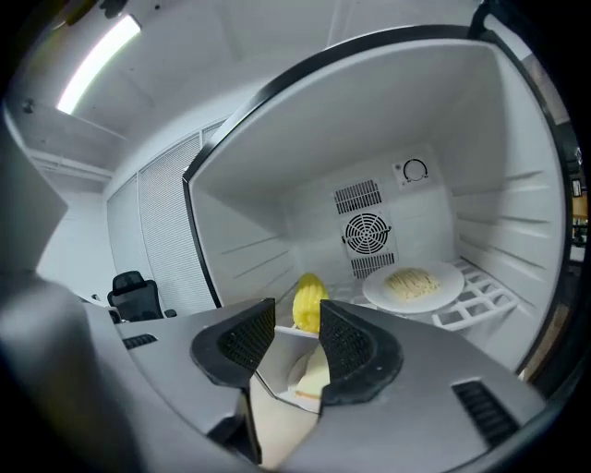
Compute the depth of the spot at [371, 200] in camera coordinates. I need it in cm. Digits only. 23.9
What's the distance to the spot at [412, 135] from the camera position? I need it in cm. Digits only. 14.3
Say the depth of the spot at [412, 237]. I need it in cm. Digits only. 21.3
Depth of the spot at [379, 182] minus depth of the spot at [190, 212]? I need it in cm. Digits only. 5.6
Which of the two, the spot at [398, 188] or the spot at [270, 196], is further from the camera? spot at [270, 196]
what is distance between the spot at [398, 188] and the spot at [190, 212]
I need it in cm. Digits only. 34.1
